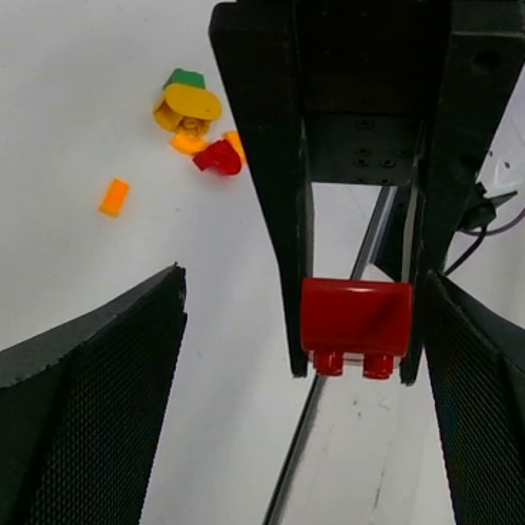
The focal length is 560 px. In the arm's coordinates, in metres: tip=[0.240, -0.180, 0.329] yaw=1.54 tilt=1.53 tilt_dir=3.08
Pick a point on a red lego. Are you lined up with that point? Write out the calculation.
Red lego: at (351, 316)
Where the gripper would land, going straight down: (32, 474)
Offset right in the image ≈ 0.025 m
Offset up in the image ≈ 0.000 m
Image right, in the arm's axes = (cos(yaw), sin(yaw)) = (cos(1.54), sin(1.54)) = (0.031, 1.000)
Image up, in the arm's axes = (-sin(yaw), cos(yaw)) = (-1.000, 0.031)
Move = offset right · image right + offset up · image up = 0.025 · (0.031, 1.000) + 0.000 · (-1.000, 0.031) = (0.001, 0.025) m
Goal = tip + move = (0.240, -0.180) + (0.001, 0.025) = (0.241, -0.155) m
Length of the move = √(0.001² + 0.025²) = 0.025 m
Lined up (within 0.02 m)? 0.025 ≥ 0.02, so no
